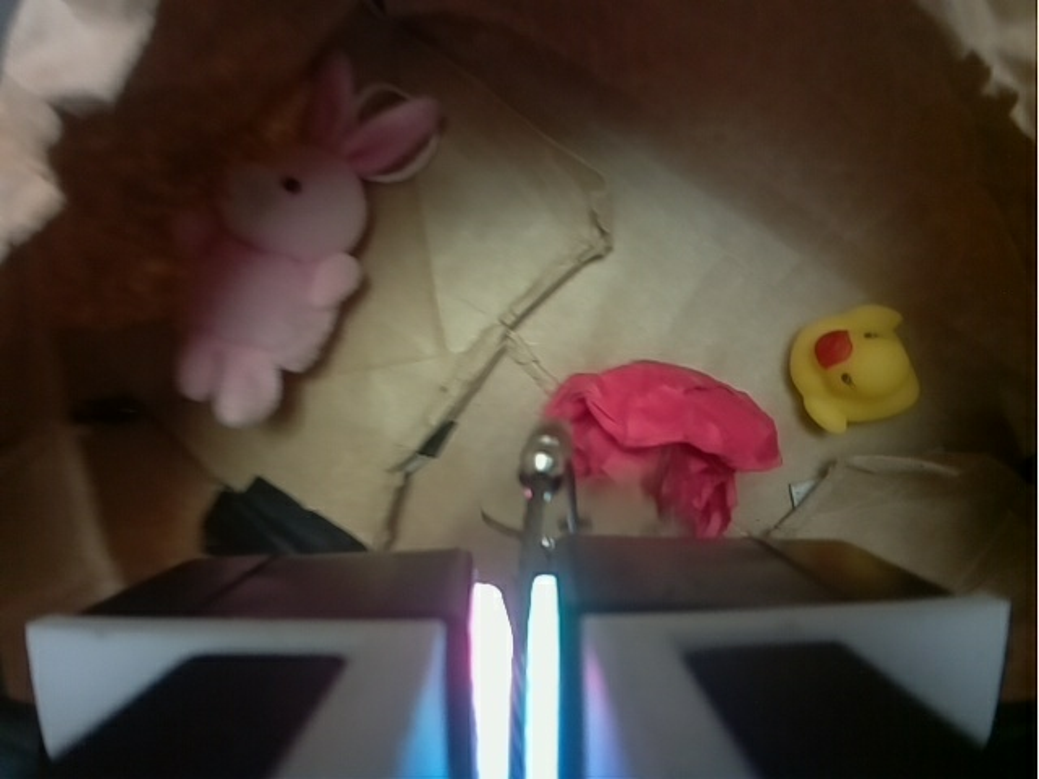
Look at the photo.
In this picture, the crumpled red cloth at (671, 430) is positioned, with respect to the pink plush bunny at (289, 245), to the right.
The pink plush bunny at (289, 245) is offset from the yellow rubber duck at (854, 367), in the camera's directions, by 141 mm left, 33 mm up and 15 mm forward.
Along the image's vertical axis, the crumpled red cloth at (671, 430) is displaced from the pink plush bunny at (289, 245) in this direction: down.
